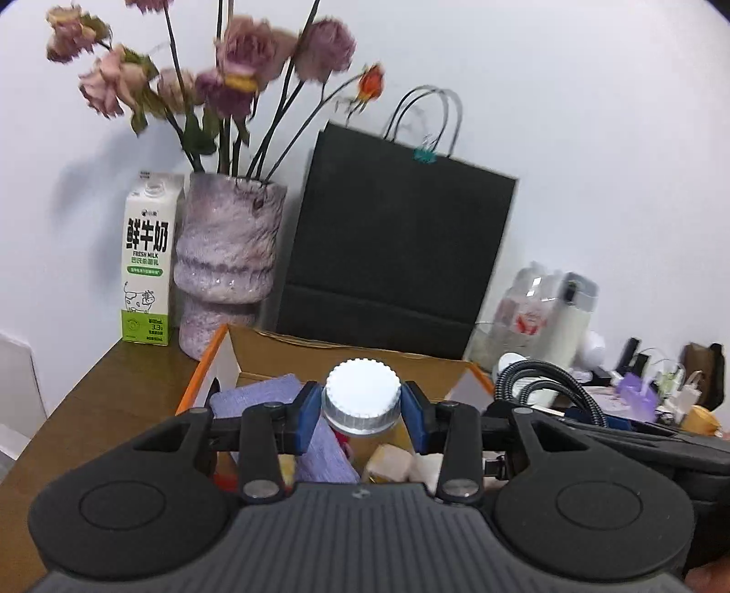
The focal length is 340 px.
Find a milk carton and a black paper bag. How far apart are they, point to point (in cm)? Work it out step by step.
Milk carton: at (148, 260), depth ≈ 37.6 cm
Black paper bag: at (396, 242), depth ≈ 40.8 cm
Difference in the image plane ≈ 31.7 cm
Depth difference = 40.8 - 37.6 = 3.2 cm
Distance = √(difference in the image plane² + depth difference²) = √(31.7² + 3.2²) = 31.9 cm
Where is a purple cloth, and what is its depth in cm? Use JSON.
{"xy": [274, 392], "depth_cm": 32.2}
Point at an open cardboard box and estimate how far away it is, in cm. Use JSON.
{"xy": [347, 345], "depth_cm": 43.4}
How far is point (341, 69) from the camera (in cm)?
27.6
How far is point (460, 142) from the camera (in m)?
0.473
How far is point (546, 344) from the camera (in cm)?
46.2
